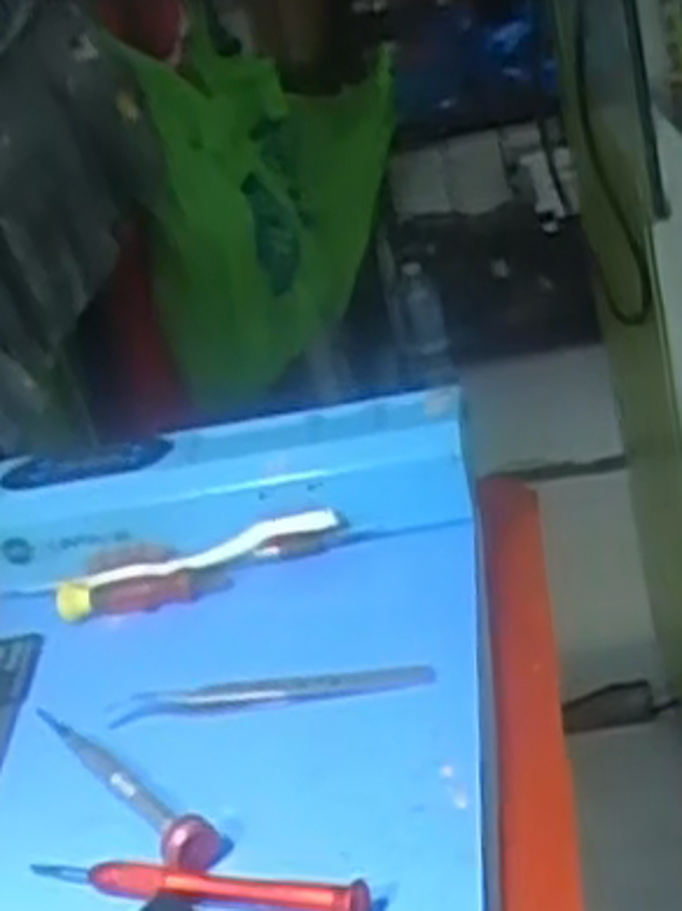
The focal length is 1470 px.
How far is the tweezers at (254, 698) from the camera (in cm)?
51.9
